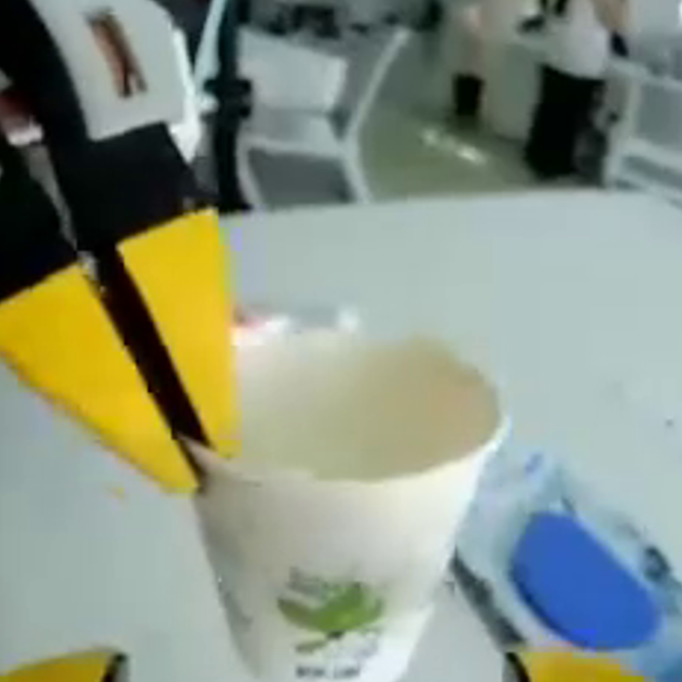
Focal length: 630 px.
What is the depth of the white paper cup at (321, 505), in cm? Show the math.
True size ≈ 8.9 cm
Edge pixels: (255, 671), (387, 343)
Size in the image = sqrt((387 - 255)^2 + (671 - 343)^2) = 354 px
Distance from the camera = focal length * true size / size in the image = 630 * 8.9 / 354 = 15.8 cm
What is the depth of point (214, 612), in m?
0.322
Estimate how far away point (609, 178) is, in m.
2.403
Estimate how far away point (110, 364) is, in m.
0.101
